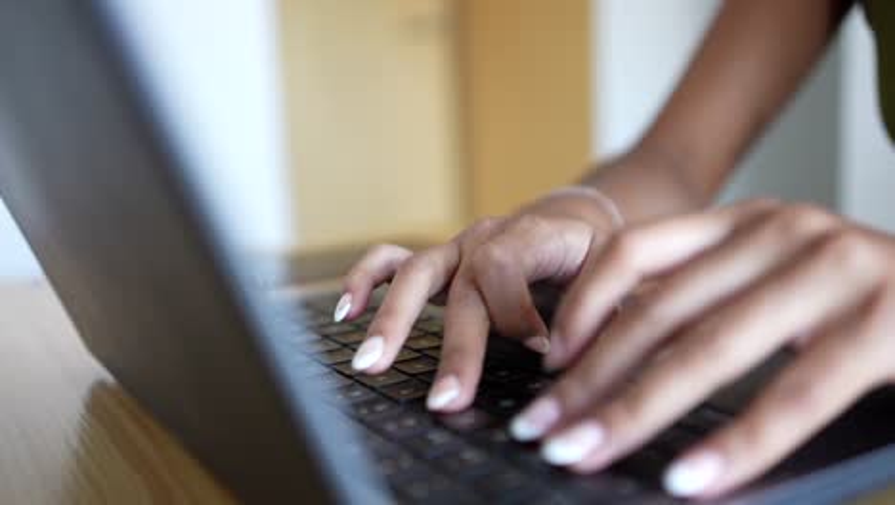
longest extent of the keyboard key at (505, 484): 0.015 metres
